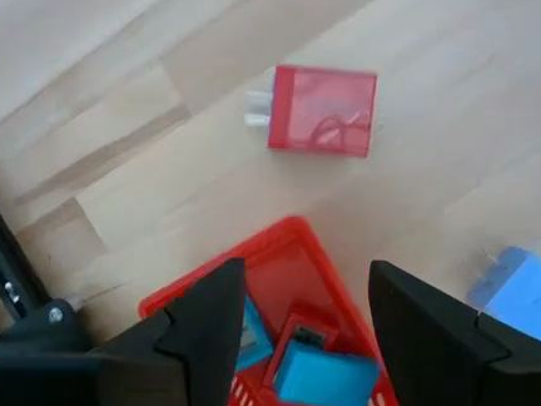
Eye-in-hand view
If the blue block at pixel column 524, row 293 were pushed toward the left edge of the photo, would it get horizontally farther from the red block at pixel column 323, row 97?
no
If y grows downward from the top of the photo, does the red block at pixel column 323, row 97 have a smaller y than the blue block at pixel column 524, row 293?
yes
Scanning the photo from the right edge inward, does the red block at pixel column 323, row 97 show up later than the blue block at pixel column 524, row 293?
yes
